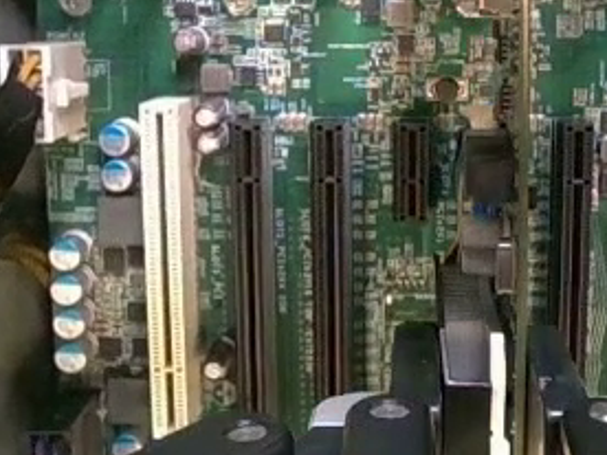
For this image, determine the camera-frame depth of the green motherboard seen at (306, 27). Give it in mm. about 216 millimeters
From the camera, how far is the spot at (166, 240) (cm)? about 22.1 centimeters
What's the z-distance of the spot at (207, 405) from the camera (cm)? about 24.3 centimeters
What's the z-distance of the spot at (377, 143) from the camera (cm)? about 22.1 centimeters
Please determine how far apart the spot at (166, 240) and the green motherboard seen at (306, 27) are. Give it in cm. about 6.3 centimeters
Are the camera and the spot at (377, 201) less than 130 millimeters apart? no
